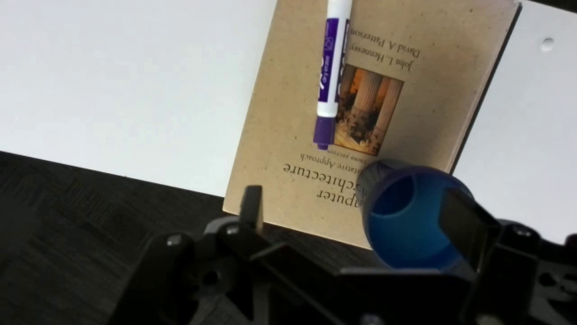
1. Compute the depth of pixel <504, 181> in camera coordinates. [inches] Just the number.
15.9
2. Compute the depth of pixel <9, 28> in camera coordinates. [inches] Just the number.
13.8
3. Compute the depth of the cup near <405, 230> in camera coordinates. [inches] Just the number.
10.0
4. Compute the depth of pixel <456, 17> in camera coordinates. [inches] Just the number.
10.6
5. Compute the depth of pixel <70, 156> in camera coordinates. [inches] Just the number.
15.1
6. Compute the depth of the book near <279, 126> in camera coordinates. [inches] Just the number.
11.3
